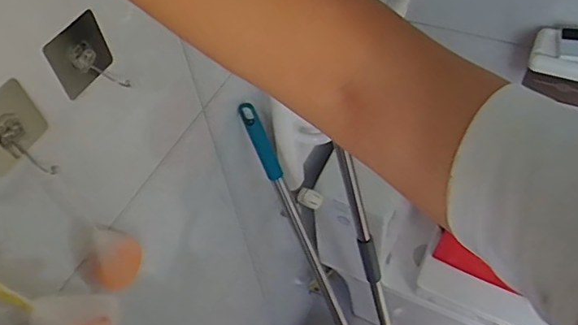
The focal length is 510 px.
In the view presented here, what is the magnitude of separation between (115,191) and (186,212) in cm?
103.7

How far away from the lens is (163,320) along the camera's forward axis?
1.630 meters

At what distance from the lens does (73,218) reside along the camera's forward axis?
53.9 centimetres

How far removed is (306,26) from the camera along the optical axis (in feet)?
0.892

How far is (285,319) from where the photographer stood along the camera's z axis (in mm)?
1581

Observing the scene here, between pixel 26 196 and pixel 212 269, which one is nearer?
pixel 26 196

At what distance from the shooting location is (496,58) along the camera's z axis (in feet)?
4.673

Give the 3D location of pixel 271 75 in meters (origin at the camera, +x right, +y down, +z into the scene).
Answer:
(-0.011, -0.051, 0.302)

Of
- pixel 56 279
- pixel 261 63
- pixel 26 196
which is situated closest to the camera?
pixel 261 63

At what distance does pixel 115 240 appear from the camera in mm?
583

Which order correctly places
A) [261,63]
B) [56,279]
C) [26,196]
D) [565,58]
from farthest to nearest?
[565,58]
[56,279]
[26,196]
[261,63]

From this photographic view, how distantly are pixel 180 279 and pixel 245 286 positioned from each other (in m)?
0.218

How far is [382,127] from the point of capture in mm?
283

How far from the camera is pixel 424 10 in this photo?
176.2 cm

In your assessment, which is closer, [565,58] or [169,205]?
[565,58]

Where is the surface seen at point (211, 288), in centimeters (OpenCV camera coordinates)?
(-24.5, 39.7, 162.6)

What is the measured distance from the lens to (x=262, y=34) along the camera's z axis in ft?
0.913

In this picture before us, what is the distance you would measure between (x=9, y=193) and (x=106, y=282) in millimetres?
186

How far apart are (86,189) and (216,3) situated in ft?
1.099

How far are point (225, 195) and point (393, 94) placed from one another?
1.314 m

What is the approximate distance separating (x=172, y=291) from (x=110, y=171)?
1160mm

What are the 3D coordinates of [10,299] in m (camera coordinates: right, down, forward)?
(-0.249, 0.122, 0.460)
